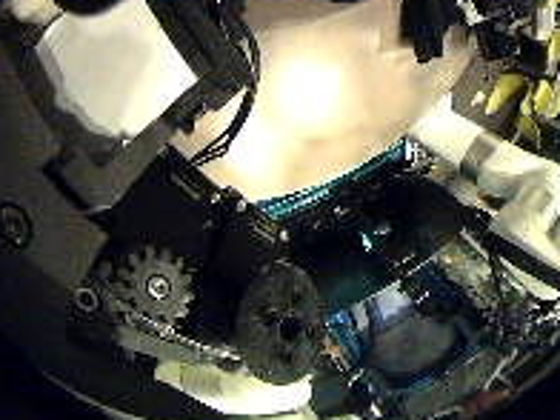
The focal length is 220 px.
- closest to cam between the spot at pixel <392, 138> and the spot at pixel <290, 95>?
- the spot at pixel <290, 95>
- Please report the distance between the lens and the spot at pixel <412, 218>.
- 17 inches
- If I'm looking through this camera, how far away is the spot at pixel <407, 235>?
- 16 inches
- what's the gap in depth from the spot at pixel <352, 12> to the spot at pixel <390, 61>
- 2 inches
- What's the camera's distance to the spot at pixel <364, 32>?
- 6 inches
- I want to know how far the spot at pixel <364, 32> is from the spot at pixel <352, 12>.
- 1 inch
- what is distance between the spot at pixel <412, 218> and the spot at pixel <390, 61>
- 13 inches
